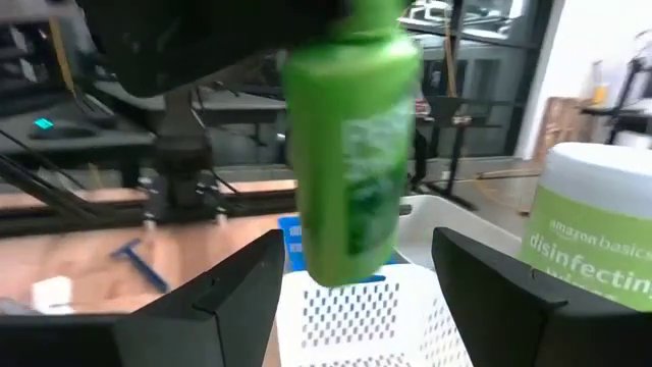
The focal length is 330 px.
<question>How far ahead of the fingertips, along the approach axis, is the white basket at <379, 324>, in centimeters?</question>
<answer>About 15.7 cm along the axis.</answer>
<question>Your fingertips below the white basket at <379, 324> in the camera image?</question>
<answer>No.</answer>
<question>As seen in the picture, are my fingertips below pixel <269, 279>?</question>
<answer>No.</answer>
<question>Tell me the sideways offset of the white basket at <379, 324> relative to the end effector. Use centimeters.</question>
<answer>Looks like 3.4 cm right.</answer>
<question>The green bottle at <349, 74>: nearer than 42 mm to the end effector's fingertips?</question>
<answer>no</answer>
